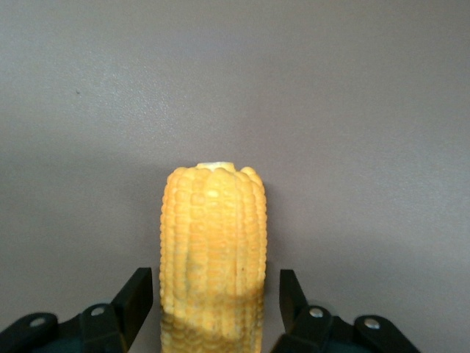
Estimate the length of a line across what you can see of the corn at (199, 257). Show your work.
Physical span: about 4.8 cm
Opposite edges: (161, 257), (265, 257)
Span in the image = 265 - 161 = 104 px
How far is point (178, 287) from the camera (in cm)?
12.2
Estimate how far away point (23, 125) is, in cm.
16.9
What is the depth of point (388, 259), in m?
0.163
